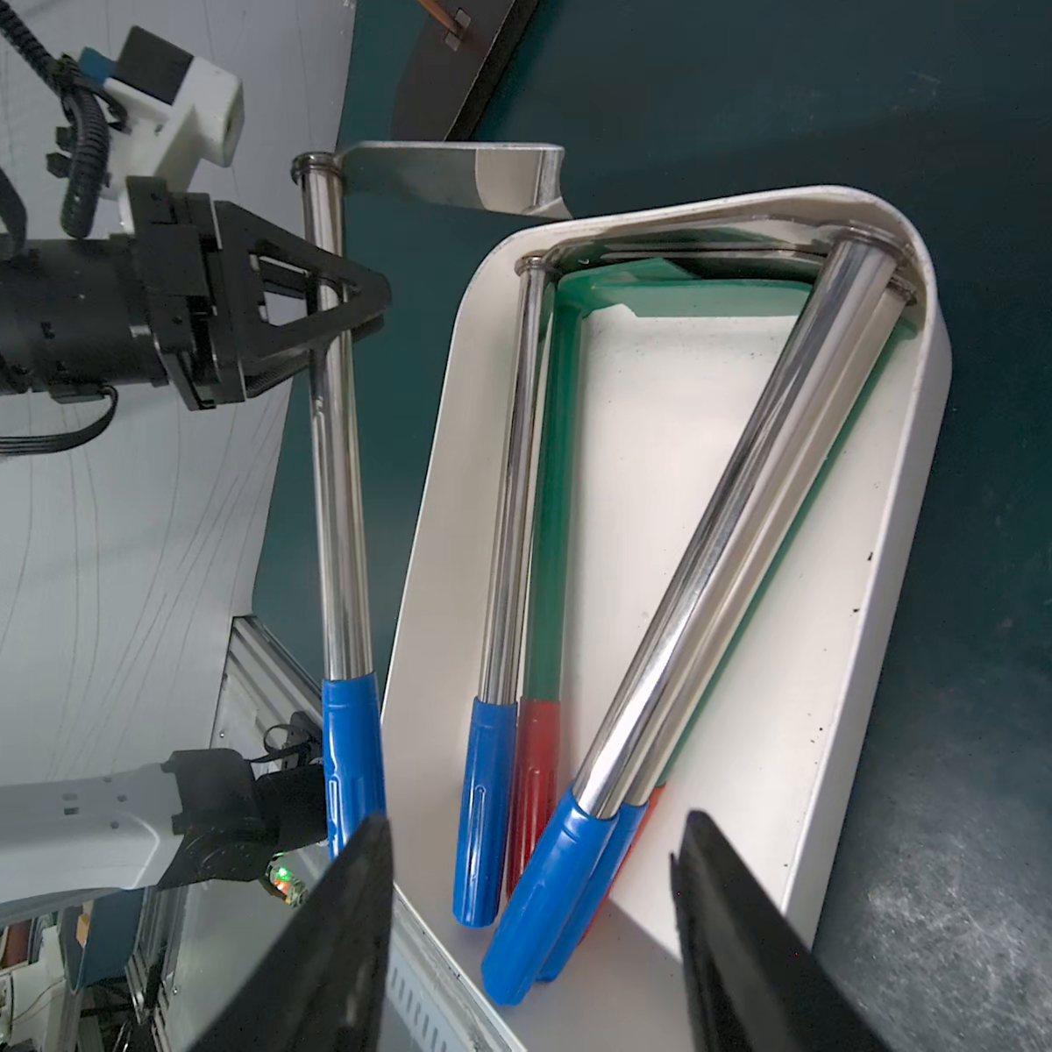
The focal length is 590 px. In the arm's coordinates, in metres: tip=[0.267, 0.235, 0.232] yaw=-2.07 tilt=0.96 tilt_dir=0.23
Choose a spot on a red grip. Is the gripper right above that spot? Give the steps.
Red grip: at (536, 786)
Spot straight below the gripper: (831, 744)
Error right in the picture ≈ -0.169 m
Error up in the picture ≈ -0.045 m
Picture right, in the arm's axes = (cos(yaw), sin(yaw)) = (cos(-2.07), sin(-2.07)) = (-0.479, -0.878)
Picture up, in the arm's axes = (-sin(yaw), cos(yaw)) = (0.878, -0.479)
Move = error right × picture right + error up × picture up = -0.169 × (-0.479, -0.878) + (-0.045) × (0.878, -0.479) = (0.041, 0.170) m
Target = tip + move = (0.267, 0.235) + (0.041, 0.170) = (0.308, 0.405) m
Distance to move = √(0.041² + 0.170²) = 0.175 m
Lined up (within 0.02 m)? 0.175 ≥ 0.02, so no
